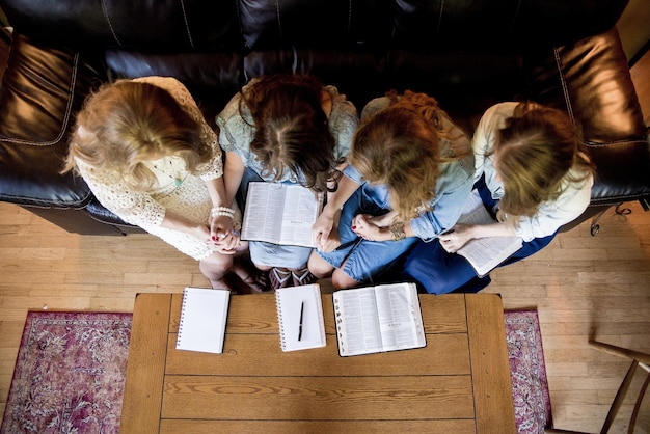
From the camera's point of view, is the brown haired woman near (286, 152) more than 4 m away? Reply YES or NO. NO
Which of these two is further from the camera: the spiral notebook near (300, 317), the spot at (101, 133)? Looks like the spiral notebook near (300, 317).
Give the depth of the spot at (598, 244) relative to the camera. In m, please. Approximately 2.25 m.
Check whether the distance from the camera to the spot at (252, 4) is below 4 m. Reply YES or NO. YES
Find the real distance, not the image one, between the spiral notebook near (300, 317) and the brown haired woman near (286, 152). In m, please. Looks like 0.56 m.
what depth is the spot at (66, 182) at
In m, please. Somewhere near 1.75 m.
If you stretched a string from the spot at (598, 244) straight to the spot at (252, 4), how long would it be? In m, please. Looks like 1.76 m.
Judging from the image, how far is the spot at (101, 133) from the spot at (66, 182)? In m, please. ~0.44 m
